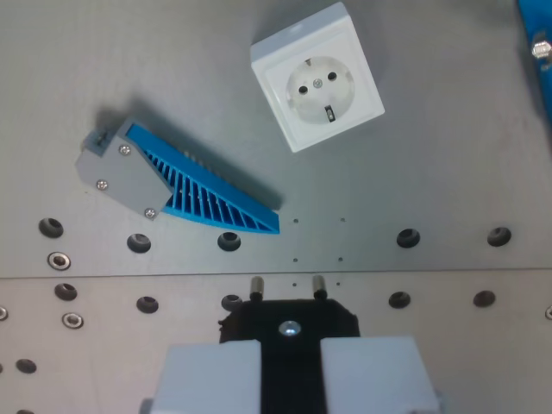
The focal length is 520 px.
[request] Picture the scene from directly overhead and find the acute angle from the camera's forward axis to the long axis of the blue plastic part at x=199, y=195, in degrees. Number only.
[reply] 51
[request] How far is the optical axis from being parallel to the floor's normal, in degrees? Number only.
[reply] 28
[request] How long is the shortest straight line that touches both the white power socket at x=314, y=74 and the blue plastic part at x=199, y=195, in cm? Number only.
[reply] 5.9
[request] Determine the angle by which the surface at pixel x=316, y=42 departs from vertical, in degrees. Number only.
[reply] 67
